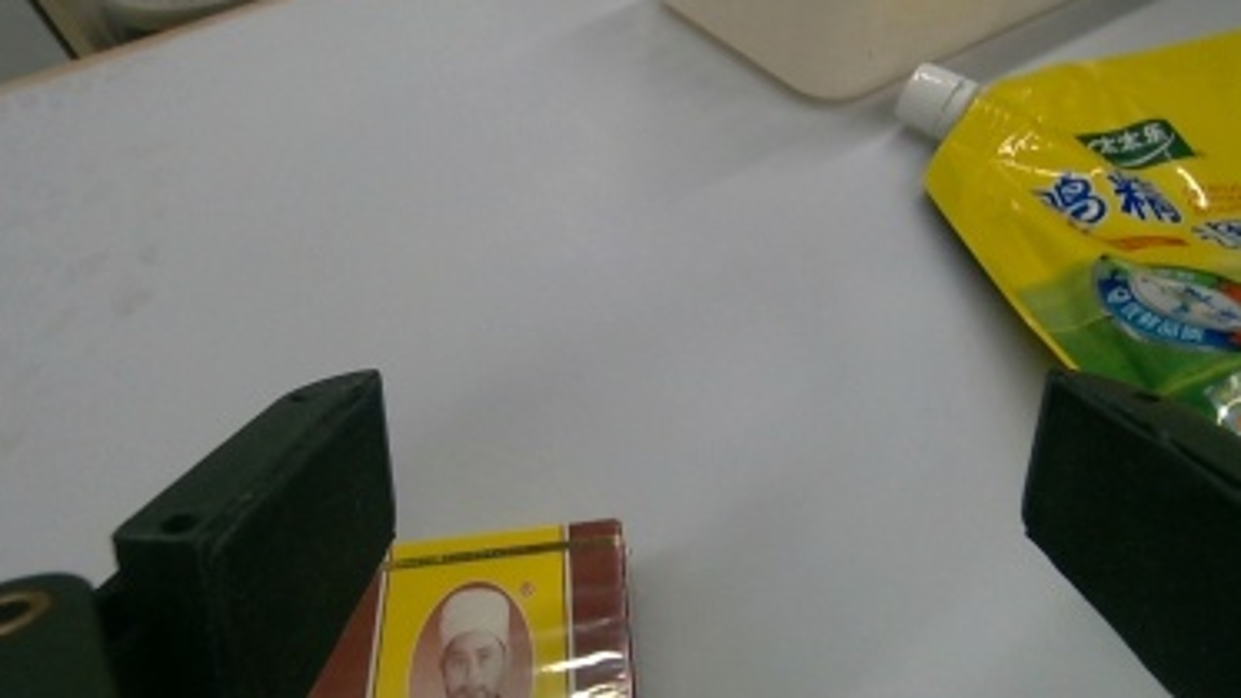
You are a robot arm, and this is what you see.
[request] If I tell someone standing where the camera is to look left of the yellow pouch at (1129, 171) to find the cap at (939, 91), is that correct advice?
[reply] Yes
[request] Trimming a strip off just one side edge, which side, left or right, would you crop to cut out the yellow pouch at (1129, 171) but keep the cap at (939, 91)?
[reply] Right
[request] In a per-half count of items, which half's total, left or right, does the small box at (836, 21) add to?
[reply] Right
